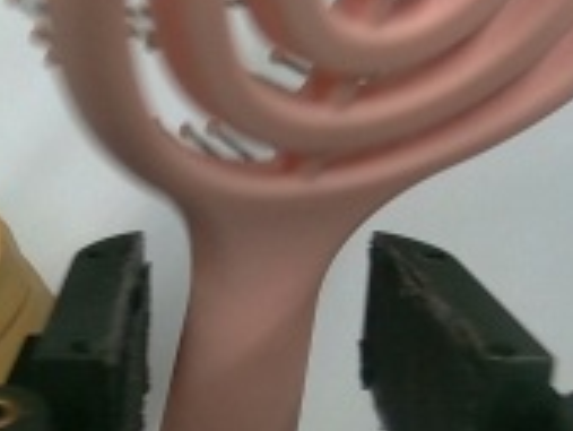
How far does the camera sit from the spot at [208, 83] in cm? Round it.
9 cm
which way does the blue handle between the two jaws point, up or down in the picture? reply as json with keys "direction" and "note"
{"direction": "down", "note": "the handle is pink, not blue"}
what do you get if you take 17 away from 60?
taking 17 away from 60 leaves 43.
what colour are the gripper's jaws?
black or very dark grey
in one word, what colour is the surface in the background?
white
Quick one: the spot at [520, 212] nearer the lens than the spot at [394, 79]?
No
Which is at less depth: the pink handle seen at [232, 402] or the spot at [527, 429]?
The spot at [527, 429]
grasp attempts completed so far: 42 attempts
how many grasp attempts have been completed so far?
42 grasp attempts have been completed so far.
